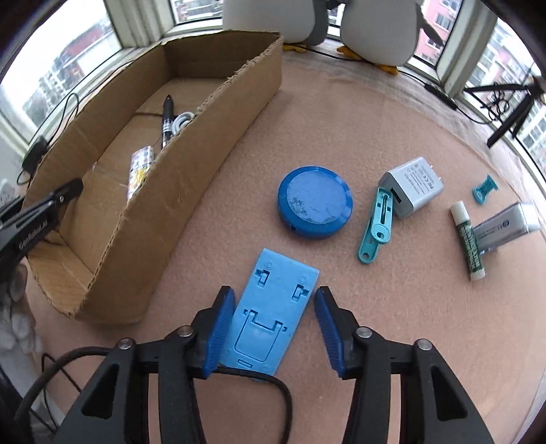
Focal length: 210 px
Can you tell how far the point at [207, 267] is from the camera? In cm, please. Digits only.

13.0

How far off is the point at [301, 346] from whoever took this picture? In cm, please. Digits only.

11.5

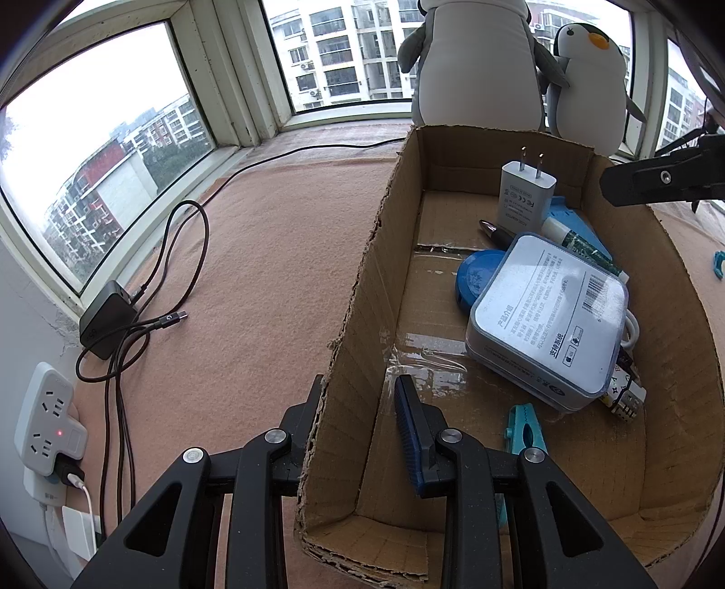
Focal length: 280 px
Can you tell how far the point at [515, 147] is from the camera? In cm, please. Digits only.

17.4

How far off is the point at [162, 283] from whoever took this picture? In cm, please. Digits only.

22.8

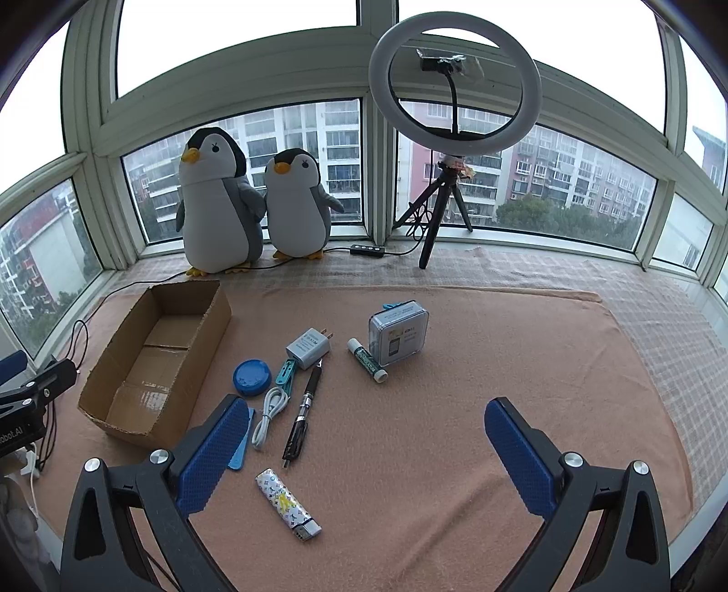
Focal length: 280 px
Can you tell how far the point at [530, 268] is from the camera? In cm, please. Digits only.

53.8

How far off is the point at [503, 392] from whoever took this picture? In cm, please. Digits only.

31.4

